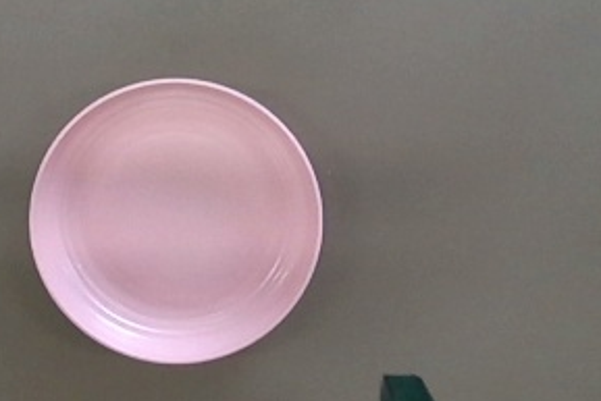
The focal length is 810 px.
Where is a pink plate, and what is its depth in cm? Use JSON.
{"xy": [177, 210], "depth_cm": 56.4}
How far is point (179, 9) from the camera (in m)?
0.549
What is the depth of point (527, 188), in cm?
56.2
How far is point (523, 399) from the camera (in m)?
0.579
